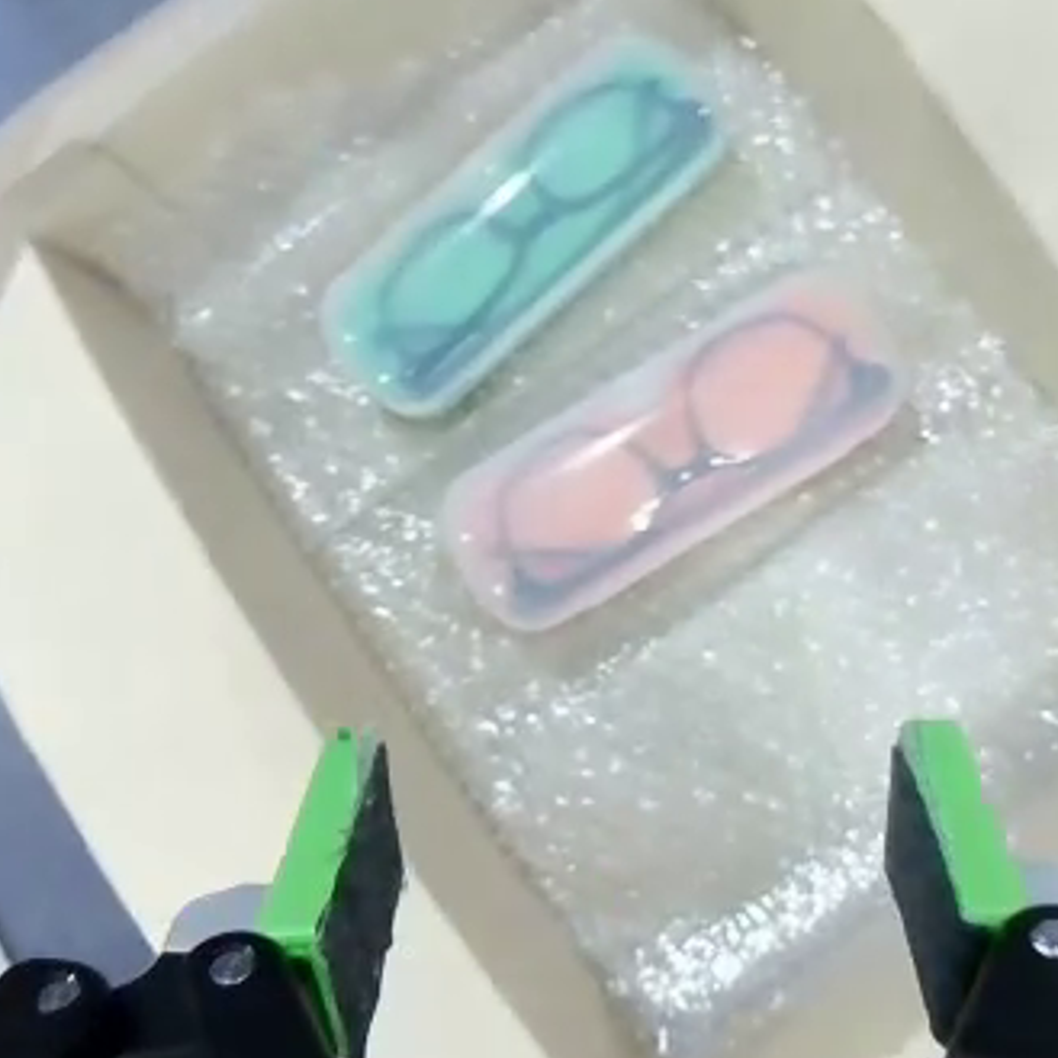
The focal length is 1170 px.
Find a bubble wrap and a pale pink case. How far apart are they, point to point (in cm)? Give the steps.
Bubble wrap: pixel (963, 574), depth ≈ 39.4 cm
Pale pink case: pixel (693, 442), depth ≈ 41.3 cm
Offset across the image ≈ 10.5 cm
Depth offset = 41.3 - 39.4 = 1.9 cm
Straight-line distance = sqrt(offset across the image^2 + depth offset^2) = sqrt(10.5^2 + 1.9^2) = 10.7 cm
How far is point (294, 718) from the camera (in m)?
0.41
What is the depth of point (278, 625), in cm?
42.5
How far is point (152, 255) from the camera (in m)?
0.45
